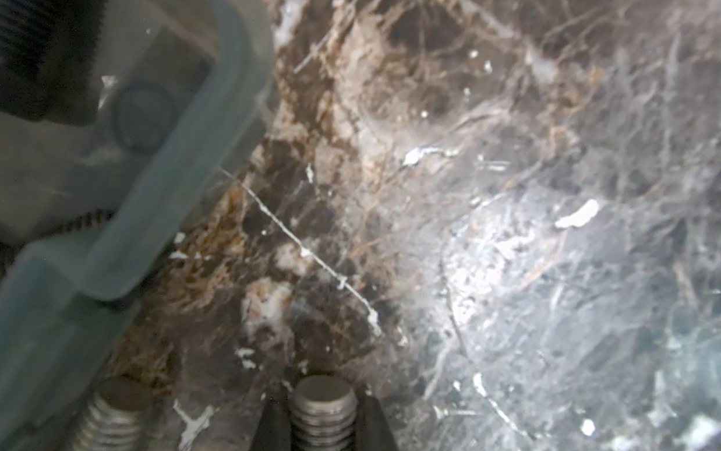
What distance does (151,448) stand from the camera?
101 mm

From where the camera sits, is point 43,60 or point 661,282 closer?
point 43,60

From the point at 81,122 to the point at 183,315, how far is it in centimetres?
4.9

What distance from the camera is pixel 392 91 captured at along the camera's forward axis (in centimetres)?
8.9

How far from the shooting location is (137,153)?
87 mm

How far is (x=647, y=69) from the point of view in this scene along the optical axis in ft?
0.302

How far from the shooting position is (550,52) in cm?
9.0

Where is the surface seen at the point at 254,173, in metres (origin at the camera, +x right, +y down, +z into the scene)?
(-0.025, -0.011, 0.090)

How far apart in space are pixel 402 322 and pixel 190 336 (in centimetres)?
5.2

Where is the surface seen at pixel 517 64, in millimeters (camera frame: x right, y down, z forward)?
(35, -34, 90)

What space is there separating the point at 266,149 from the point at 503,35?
58 mm

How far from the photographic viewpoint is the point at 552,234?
0.097m

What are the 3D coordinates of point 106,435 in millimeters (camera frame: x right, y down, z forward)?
(-56, 43, 84)

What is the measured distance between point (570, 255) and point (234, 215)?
0.261 feet

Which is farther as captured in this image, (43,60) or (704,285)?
(704,285)

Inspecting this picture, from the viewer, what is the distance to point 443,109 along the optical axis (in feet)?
0.297

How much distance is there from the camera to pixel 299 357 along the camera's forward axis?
0.324 feet

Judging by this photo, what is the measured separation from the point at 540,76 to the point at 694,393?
0.267 feet

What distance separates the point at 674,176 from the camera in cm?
9.7
